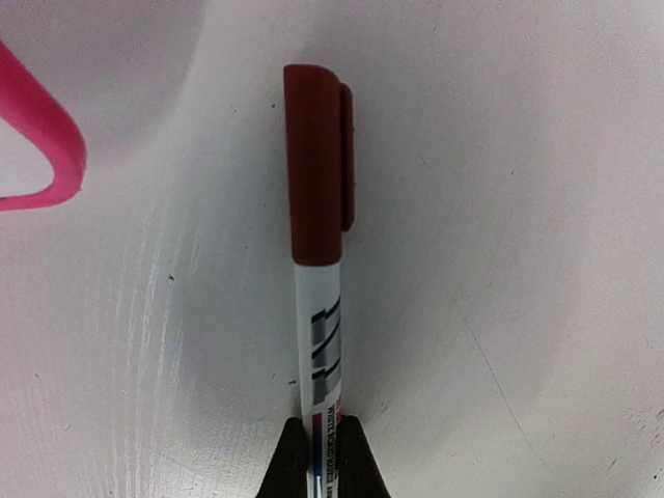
How far from the spot at pixel <293, 374> is the spot at pixel <417, 47>, in millimetres?
91mm
Compute the depth of the spot at pixel <368, 156> in camera coordinates. I need it in millimetres.
82mm
Let me know whether the spot at pixel <341, 446> is farther from the camera than 140mm.
no
does the spot at pixel <615, 237> exceed 60mm in distance from the camera
yes
How much is the distance from the spot at pixel <626, 249> to the spot at pixel <341, 446>, in millimetres?
106mm
